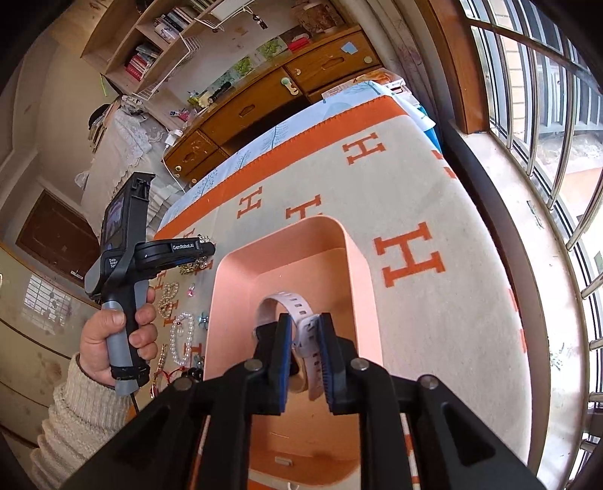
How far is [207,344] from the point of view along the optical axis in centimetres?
16.9

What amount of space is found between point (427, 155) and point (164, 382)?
1.442 ft

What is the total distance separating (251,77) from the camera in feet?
2.566

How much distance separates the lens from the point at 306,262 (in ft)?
0.684

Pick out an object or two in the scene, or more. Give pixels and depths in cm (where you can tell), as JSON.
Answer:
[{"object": "pink tray", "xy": [361, 271]}, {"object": "white watch", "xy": [297, 313], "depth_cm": 12.4}]

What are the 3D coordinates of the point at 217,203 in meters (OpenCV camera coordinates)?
(-0.154, -0.102, 0.391)

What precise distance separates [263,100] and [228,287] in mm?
899

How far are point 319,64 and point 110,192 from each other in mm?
1609

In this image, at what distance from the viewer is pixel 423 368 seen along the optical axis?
0.390 feet

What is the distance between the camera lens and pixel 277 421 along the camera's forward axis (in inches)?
5.98

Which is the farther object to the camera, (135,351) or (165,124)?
(165,124)

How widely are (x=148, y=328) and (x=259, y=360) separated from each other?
0.569 feet

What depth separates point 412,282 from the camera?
0.149m

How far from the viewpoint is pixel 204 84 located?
3.508 feet

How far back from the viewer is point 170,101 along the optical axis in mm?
1062

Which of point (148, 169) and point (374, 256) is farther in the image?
point (148, 169)

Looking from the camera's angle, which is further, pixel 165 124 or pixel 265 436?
pixel 165 124

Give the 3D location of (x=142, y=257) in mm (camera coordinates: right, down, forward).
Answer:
(-146, -2, 174)
